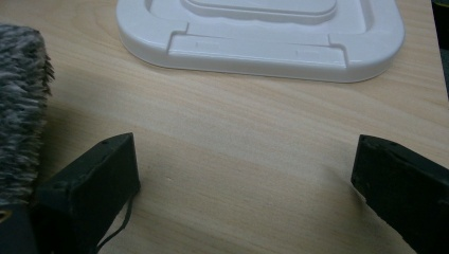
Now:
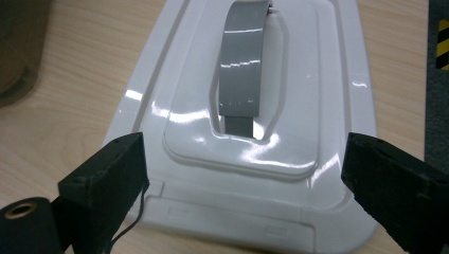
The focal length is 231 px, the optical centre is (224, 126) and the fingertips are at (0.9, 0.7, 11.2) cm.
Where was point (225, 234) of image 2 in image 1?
[256, 59]
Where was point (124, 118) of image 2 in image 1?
out of view
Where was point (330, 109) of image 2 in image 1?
out of view
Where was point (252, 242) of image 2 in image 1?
[284, 63]
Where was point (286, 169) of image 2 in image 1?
[308, 9]
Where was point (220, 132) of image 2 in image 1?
out of view
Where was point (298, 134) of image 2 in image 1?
out of view
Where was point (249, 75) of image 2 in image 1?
out of view
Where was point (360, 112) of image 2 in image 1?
out of view
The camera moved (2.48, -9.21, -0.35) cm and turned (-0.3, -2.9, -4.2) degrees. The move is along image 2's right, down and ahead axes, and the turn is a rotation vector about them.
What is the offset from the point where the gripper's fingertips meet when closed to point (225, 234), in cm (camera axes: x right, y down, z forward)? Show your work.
In image 1: (256, 59)
Lens distortion: small
Without the rotation = (256, 59) rotated by (0.3, 2.9, 4.2) degrees = (273, 60)
Disparity in y = 60 − 234 = -174 px
Pixels from centre = 60 − 126 = -66 px
Depth = (focal length × move down − pixels from centre × move ahead) / disparity = (231 × (-9.21) − (-66) × (-0.35)) / (-174) = (-2127.51 − 23.1) / (-174) = -2150.61 / (-174) = 12.4 cm
Right of the camera = (x − centre x) × depth / focal length = (225 − 224) × 12.4 / 231 = 0.1 cm
Down from the camera = (y − centre y) × depth / focal length = (234 − 126) × 12.4 / 231 = 5.8 cm
From the fingertips = (right, down, depth) − fingertips = (0.1, 5.8, 12.4) − (0.9, 0.7, 11.2) = (-0.8, 5.1, 1.2) cm
Between the fingers? no
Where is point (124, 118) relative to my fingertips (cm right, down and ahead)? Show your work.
In image 1: out of view, so can't triangulate
Depth ≈ 15.6 cm
Right of the camera = (x − centre x) × depth / focal length = (124 − 224) × 15.6 / 231 = -6.8 cm
Down from the camera = (y − centre y) × depth / focal length = (118 − 126) × 15.6 / 231 = -0.5 cm
From the fingertips = (right, down, depth) − fingertips = (-6.8, -0.5, 15.6) − (0.9, 0.7, 11.2) = (-7.7, -1.2, 4.4) cm
Between the fingers? no
